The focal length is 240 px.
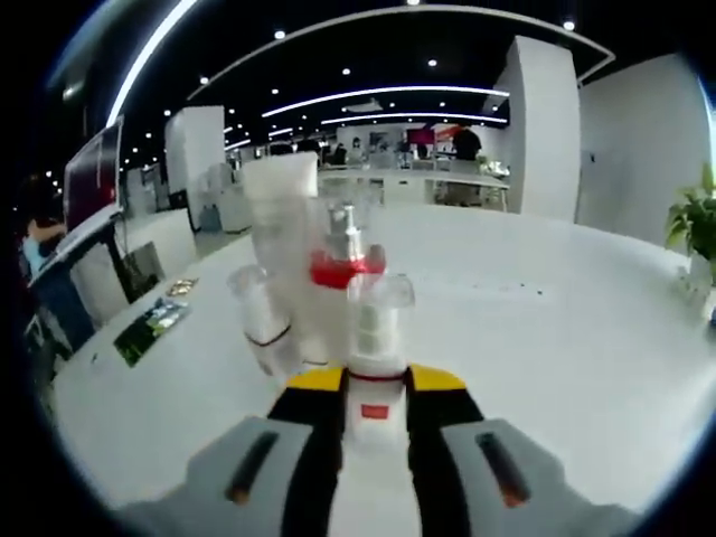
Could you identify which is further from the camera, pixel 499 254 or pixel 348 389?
pixel 499 254

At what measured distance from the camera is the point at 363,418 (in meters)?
0.110

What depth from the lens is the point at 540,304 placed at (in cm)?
27.6

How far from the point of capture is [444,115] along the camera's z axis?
4.680m

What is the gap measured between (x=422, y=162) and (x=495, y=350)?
3824mm

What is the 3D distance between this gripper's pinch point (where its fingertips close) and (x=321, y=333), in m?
0.053

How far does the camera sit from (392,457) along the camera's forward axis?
0.404 feet

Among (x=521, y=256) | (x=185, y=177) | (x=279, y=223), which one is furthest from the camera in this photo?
(x=185, y=177)

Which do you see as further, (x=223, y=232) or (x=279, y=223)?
(x=223, y=232)

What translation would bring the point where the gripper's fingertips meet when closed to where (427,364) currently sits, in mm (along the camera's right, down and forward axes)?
(41, 44, 82)

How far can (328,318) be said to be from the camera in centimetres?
13.3

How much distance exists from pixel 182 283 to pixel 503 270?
0.624 meters

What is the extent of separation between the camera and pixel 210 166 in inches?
130.16

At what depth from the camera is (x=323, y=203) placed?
119 millimetres

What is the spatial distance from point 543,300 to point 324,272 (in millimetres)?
328

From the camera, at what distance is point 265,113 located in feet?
14.298

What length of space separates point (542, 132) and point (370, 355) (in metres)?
2.589

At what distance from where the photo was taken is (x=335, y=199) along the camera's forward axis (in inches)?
4.61

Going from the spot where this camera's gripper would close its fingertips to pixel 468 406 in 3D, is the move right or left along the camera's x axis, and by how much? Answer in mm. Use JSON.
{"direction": "right", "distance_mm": 25}

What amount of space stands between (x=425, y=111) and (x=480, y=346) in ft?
19.434

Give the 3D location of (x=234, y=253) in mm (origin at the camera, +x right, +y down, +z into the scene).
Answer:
(-338, -22, 493)

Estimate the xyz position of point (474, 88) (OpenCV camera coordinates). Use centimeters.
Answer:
(199.3, -345.2, 338.9)

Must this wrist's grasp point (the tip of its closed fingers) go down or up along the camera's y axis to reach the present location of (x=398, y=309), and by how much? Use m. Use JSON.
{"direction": "up", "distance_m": 0.036}

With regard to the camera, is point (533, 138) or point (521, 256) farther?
point (533, 138)

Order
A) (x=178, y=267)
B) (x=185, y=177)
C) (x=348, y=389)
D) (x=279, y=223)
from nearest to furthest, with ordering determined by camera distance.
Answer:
1. (x=348, y=389)
2. (x=279, y=223)
3. (x=178, y=267)
4. (x=185, y=177)

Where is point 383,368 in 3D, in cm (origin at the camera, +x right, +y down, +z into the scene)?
(0.4, 4.8, 9.8)

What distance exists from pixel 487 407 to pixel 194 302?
0.428 metres
